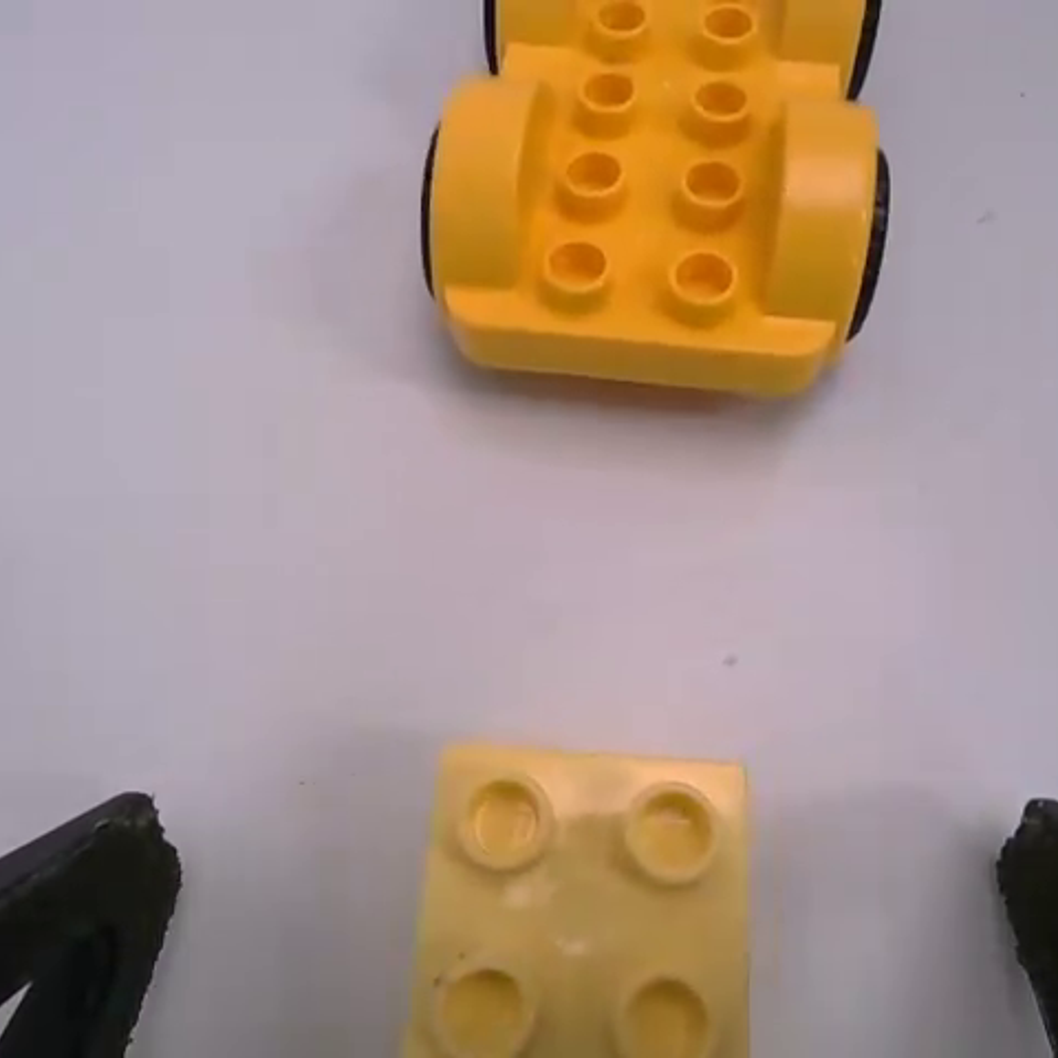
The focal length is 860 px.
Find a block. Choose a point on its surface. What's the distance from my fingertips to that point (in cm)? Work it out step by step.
Where the fingertips would meet: pixel (585, 849), depth ≈ 9.5 cm
Block: pixel (585, 902), depth ≈ 8.2 cm
Ahead = object depth - fingertip depth = 8.2 - 9.5 = -1.3 cm
Right of the fingertips ≈ 0.0 cm
Down from the fingertips ≈ 0.1 cm
Distance = sqrt(ahead^2 + right^2 + down^2) = sqrt((-1.3)^2 + 0.0^2 + 0.1^2) = 1.3 cm
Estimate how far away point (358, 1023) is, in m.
0.096
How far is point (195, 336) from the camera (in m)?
0.135
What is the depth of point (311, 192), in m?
0.147
